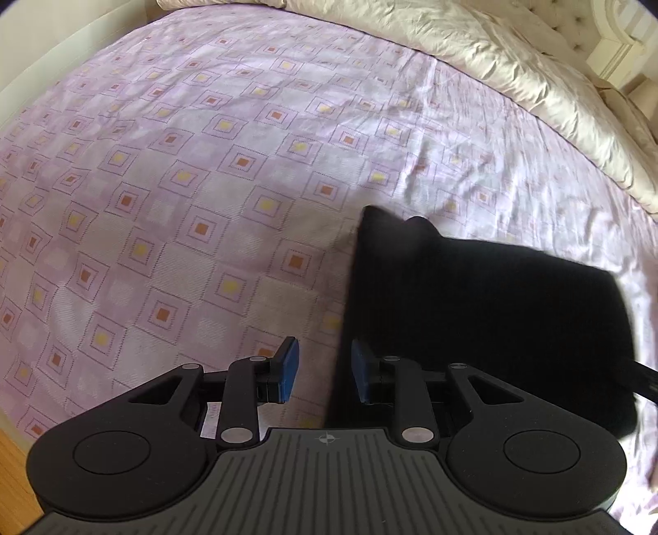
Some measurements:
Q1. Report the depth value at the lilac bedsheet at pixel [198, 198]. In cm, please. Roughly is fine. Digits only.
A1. 25

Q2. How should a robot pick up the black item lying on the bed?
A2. Pinch an edge and lift gently

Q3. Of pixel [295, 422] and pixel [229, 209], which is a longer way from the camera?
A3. pixel [229, 209]

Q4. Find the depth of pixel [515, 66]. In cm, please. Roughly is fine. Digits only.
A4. 44

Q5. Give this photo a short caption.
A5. Black cloth on a patterned bed

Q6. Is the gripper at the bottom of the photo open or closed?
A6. The gripper is open, with a gap between its two fingers.

